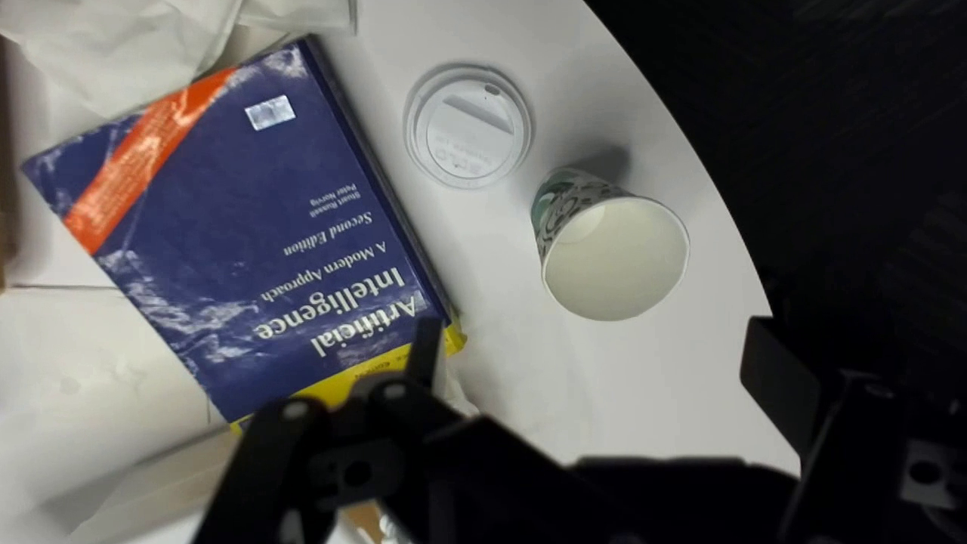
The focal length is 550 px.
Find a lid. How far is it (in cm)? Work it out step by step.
Pixel: (468, 126)
Edges: (411, 156), (521, 95)
Size in the image = √((521 − 411)² + (156 − 95)²) = 126 px
Physical size ≈ 8.4 cm
Distance = focal length × physical size ÷ size in the image = 550 × 8.4 ÷ 126 = 36.7 cm
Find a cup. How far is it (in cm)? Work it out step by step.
Pixel: (610, 245)
Edges: (576, 315), (627, 191)
Size in the image = √((627 − 576)² + (315 − 191)²) = 134 px
Physical size ≈ 8.0 cm
Distance = focal length × physical size ÷ size in the image = 550 × 8.0 ÷ 134 = 32.8 cm
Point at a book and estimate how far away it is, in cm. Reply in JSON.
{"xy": [241, 226], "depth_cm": 35.1}
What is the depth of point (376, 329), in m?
0.397
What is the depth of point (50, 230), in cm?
37.3
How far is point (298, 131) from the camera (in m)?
0.331
